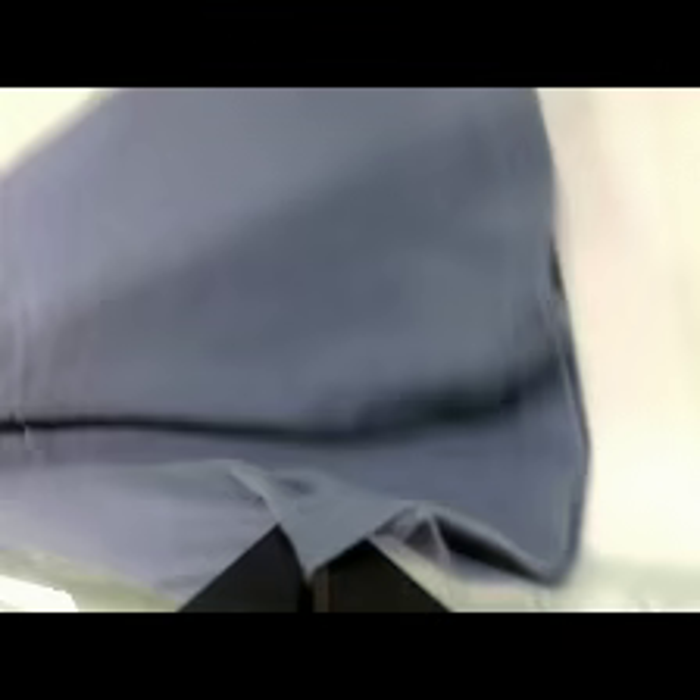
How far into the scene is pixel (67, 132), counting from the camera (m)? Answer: 0.350 m
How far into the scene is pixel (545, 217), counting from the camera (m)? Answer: 0.225 m
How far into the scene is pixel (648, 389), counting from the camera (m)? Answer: 0.217 m
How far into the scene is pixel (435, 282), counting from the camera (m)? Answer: 0.255 m
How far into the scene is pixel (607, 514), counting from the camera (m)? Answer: 0.236 m
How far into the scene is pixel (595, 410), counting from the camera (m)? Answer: 0.229 m
